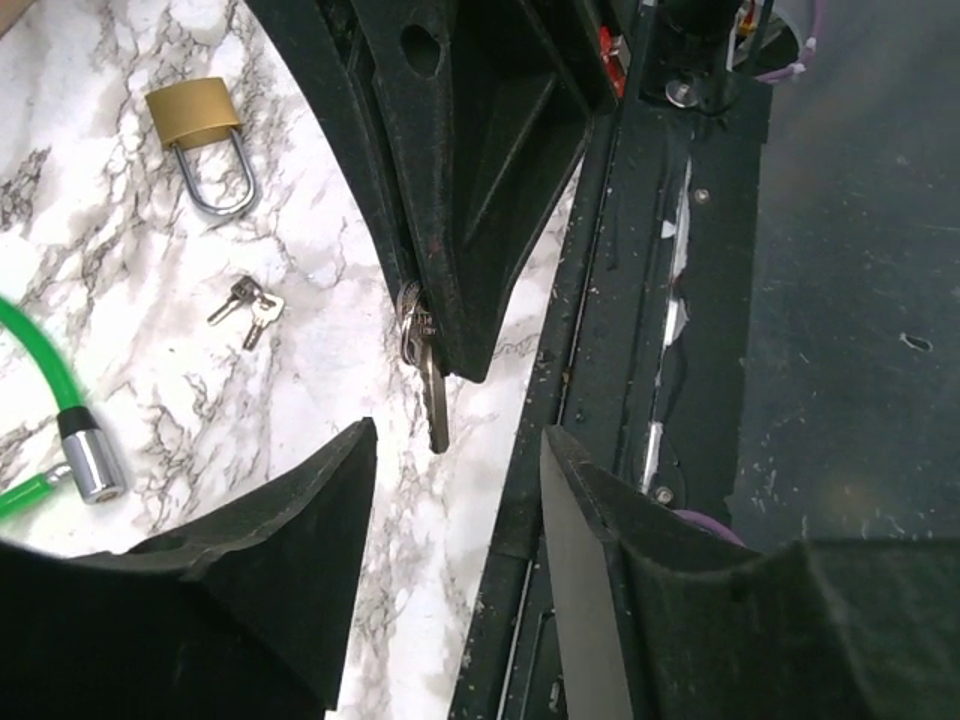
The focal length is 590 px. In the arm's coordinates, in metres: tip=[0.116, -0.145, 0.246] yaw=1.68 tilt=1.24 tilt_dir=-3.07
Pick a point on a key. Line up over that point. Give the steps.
Key: at (245, 291)
Going straight down, the gripper lands at: (458, 444)
Error right in the picture ≈ -0.138 m
Error up in the picture ≈ 0.155 m
Picture right, in the arm's axes = (cos(yaw), sin(yaw)) = (cos(1.68), sin(1.68)) = (-0.109, 0.994)
Picture up, in the arm's axes = (-sin(yaw), cos(yaw)) = (-0.994, -0.109)
Move = error right * picture right + error up * picture up = -0.138 * (-0.109, 0.994) + 0.155 * (-0.994, -0.109) = (-0.139, -0.154) m
Target = tip + move = (0.116, -0.145) + (-0.139, -0.154) = (-0.023, -0.299) m
Distance to move = sqrt((-0.139)^2 + (-0.154)^2) = 0.207 m
Lined up already (within 0.02 m)? 0.207 >= 0.02, so no
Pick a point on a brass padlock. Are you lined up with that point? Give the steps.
Brass padlock: at (191, 111)
Going straight down, the gripper lands at: (458, 444)
Error right in the picture ≈ -0.188 m
Error up in the picture ≈ 0.287 m
Picture right, in the arm's axes = (cos(yaw), sin(yaw)) = (cos(1.68), sin(1.68)) = (-0.109, 0.994)
Picture up, in the arm's axes = (-sin(yaw), cos(yaw)) = (-0.994, -0.109)
Move = error right * picture right + error up * picture up = -0.188 * (-0.109, 0.994) + 0.287 * (-0.994, -0.109) = (-0.265, -0.218) m
Target = tip + move = (0.116, -0.145) + (-0.265, -0.218) = (-0.149, -0.363) m
Distance to move = sqrt((-0.265)^2 + (-0.218)^2) = 0.343 m
Lined up (within 0.02 m)? 0.343 >= 0.02, so no
